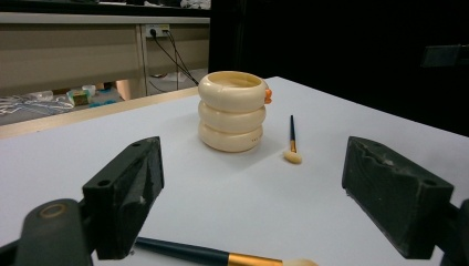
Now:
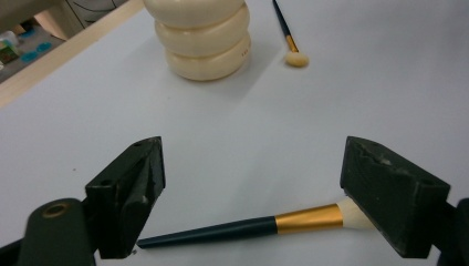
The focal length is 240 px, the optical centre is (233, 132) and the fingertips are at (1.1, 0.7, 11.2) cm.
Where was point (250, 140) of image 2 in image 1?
[236, 199]
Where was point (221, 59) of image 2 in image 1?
[236, 138]
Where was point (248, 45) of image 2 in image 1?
[259, 136]
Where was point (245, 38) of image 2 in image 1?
[258, 129]
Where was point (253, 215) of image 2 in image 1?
[218, 246]
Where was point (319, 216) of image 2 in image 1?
[264, 264]
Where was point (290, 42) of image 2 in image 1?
[292, 145]
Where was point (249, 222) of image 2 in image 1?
[211, 250]
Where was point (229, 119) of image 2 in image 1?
[226, 180]
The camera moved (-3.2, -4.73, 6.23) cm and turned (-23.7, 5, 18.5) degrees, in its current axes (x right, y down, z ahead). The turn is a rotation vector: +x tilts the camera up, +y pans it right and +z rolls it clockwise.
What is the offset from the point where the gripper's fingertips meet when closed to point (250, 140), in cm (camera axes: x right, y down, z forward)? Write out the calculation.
Same point in image 1: (236, 199)
Lens distortion: small
With the camera's turn undone = (236, 199) rotated by (23.7, -5, -18.5) degrees = (220, 99)
Disparity in y = 99 - 140 = -41 px
Pixels from centre = 99 - 132 = -33 px
Depth = (focal length * move down - pixels from centre * move ahead) / disparity = (240 * (-4.73) - (-33) * 6.23) / (-41) = (-1135.2 - (-205.59)) / (-41) = -929.61 / (-41) = 22.7 cm
Right of the camera = (x - centre x) * depth / focal length = (250 - 233) * 22.7 / 240 = 1.6 cm
Down from the camera = (y - centre y) * depth / focal length = (140 - 132) * 22.7 / 240 = 0.8 cm
Offset = (right, down, depth) - fingertips = (1.6, 0.8, 22.7) - (1.1, 0.7, 11.2) = (0.5, 0.1, 11.5) cm
Would the fingertips close on that exact spot? no
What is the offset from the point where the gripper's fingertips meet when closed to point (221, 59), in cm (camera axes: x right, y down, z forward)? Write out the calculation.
Same point in image 1: (236, 138)
Lens distortion: small
With the camera's turn undone = (236, 138) rotated by (23.7, -5, -18.5) degrees = (199, 38)
Disparity in x = 199 - 221 = -22 px
Pixels from centre = 199 - 233 = -34 px
Depth = (focal length * move right - pixels from centre * move ahead) / disparity = (240 * (-3.2) - (-34) * 6.23) / (-22) = (-768 - (-211.82)) / (-22) = -556.18 / (-22) = 25.3 cm
Right of the camera = (x - centre x) * depth / focal length = (221 - 233) * 25.3 / 240 = -1.3 cm
Down from the camera = (y - centre y) * depth / focal length = (59 - 132) * 25.3 / 240 = -7.7 cm
Offset = (right, down, depth) - fingertips = (-1.3, -7.7, 25.3) - (1.1, 0.7, 11.2) = (-2.4, -8.4, 14.1) cm
Would the fingertips close on that exact spot? no
